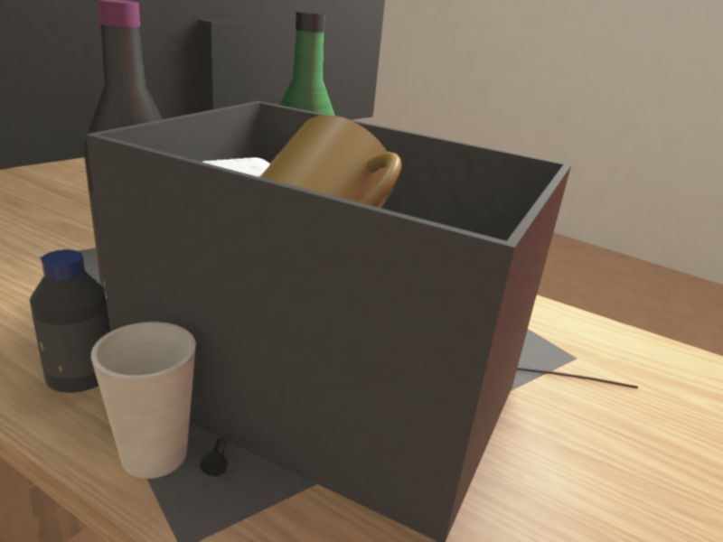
<question>The cup near (149, 398) is less than 60 cm from camera, true? Return a boolean.</question>
<answer>True</answer>
<question>Length of the straight line joining the bolt near (215, 460) and pixel (100, 329)? No need to be exact. Answer in a sentence.</question>
<answer>I get 16 cm.</answer>
<question>What depth would a depth sensor at the camera report for the bolt near (215, 460)? No need to be exact. Tell me briefly.</question>
<answer>Estimated at 40 cm.</answer>
<question>depth of pixel (448, 518)
No need to be exact. Tell me briefly.</question>
<answer>About 37 cm.</answer>
<question>What's the depth of pixel (418, 200) in this frame? No need to be exact. Answer in a sentence.</question>
<answer>The camera is 51 cm from pixel (418, 200).</answer>
<question>In this image, is the bottle near (68, 321) over 100 cm away from the camera? Return a boolean.</question>
<answer>False</answer>
<question>Now find how far the bottle near (68, 321) is from the cup near (149, 398). No need to be exact. Tell me briefly.</question>
<answer>Roughly 13 cm.</answer>
<question>quick q: pixel (152, 377) under 30 cm from the cam? Return a boolean.</question>
<answer>False</answer>
